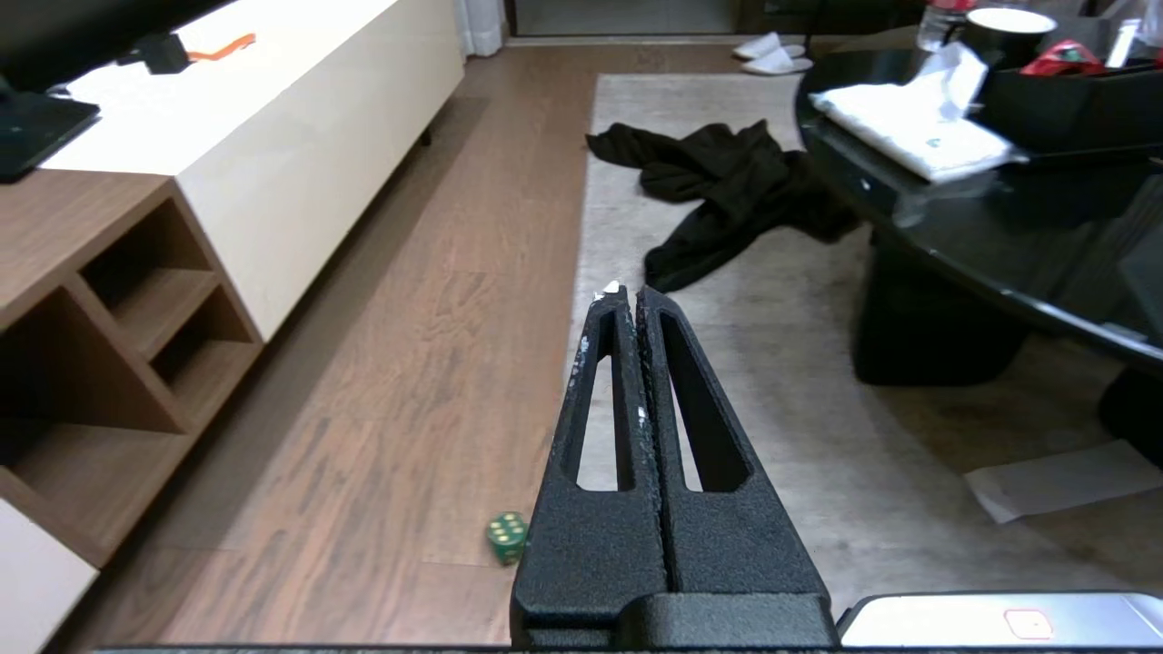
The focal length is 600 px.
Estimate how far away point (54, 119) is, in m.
0.78
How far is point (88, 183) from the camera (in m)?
0.68
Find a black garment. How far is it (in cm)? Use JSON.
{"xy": [726, 182], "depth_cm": 126.8}
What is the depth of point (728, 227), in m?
1.19
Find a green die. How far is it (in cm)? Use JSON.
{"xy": [507, 537], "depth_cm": 74.4}
